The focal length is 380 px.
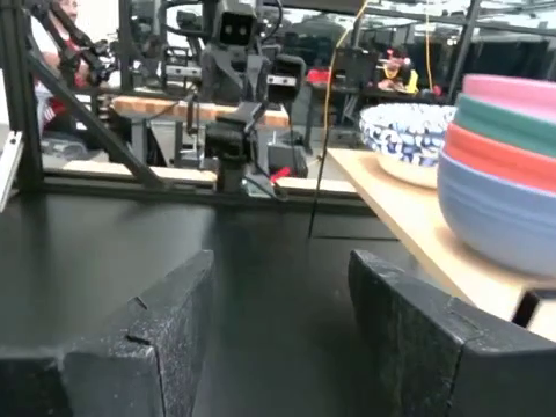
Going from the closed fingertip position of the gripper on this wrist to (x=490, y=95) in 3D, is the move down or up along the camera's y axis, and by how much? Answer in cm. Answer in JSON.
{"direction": "up", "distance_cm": 9.1}

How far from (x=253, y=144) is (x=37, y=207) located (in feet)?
1.236

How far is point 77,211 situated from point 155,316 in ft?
2.032

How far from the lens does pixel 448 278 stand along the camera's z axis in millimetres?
263

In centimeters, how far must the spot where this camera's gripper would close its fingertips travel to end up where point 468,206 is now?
20.3

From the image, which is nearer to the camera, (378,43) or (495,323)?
(495,323)

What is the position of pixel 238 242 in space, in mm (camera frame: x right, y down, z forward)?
(-62, 52, 575)

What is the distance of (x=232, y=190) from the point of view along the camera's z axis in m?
0.709

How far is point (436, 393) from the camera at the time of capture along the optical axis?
68 mm

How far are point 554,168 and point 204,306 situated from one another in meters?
0.222

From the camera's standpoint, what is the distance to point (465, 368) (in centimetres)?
6.1

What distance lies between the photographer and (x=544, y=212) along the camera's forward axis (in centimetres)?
23.0

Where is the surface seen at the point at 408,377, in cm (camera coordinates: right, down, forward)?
(2.6, 3.4, 7.7)

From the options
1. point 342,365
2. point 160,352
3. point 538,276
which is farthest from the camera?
point 342,365

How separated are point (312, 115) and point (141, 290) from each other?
4265 mm

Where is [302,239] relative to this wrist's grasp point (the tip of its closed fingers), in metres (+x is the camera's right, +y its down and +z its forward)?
(0.035, 0.031, 0.506)

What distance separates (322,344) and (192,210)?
360 mm

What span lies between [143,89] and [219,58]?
4.884 ft

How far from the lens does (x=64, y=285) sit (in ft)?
1.395

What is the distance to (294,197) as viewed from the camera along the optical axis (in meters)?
0.747

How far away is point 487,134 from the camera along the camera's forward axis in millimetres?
248

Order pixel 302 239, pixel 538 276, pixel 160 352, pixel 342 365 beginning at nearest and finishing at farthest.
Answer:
pixel 160 352 < pixel 538 276 < pixel 342 365 < pixel 302 239

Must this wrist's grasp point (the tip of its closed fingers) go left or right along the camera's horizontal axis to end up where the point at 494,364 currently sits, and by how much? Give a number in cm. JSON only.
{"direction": "right", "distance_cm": 2.7}

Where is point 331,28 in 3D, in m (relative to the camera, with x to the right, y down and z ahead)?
(0.578, -1.957, 4.117)

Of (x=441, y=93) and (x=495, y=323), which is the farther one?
(x=441, y=93)

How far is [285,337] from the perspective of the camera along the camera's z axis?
398 millimetres

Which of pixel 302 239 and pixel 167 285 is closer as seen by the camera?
pixel 167 285
